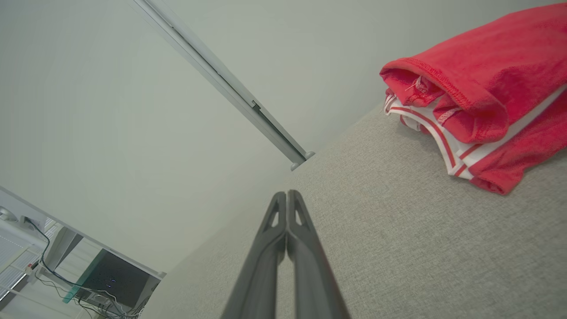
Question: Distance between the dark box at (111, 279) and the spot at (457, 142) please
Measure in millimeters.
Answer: That's roughly 2434 mm.

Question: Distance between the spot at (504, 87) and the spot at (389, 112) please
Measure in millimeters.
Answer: That's roughly 131 mm.

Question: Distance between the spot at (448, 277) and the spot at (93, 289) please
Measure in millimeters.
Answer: That's roughly 2360 mm.

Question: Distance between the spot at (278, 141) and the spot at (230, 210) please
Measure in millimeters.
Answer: That's roughly 387 mm.

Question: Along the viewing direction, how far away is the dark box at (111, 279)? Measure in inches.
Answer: That's 71 in.

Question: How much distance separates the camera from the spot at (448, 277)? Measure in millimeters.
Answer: It's 157 mm away.

